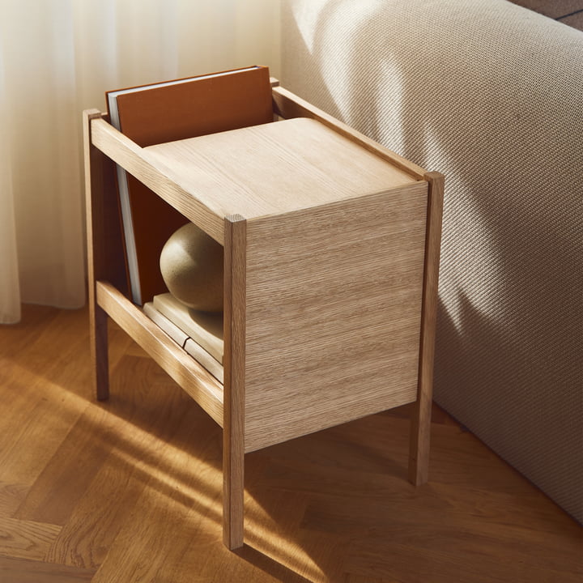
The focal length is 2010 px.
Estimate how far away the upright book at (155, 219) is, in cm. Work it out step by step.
Edges: (151, 84), (151, 300)
Actual size ~ 31.9 cm
Apparent size = 300 - 84 = 216 px
Distance from the camera = focal length * actual size / apparent size = 2010 * 31.9 / 216 = 296.8 cm
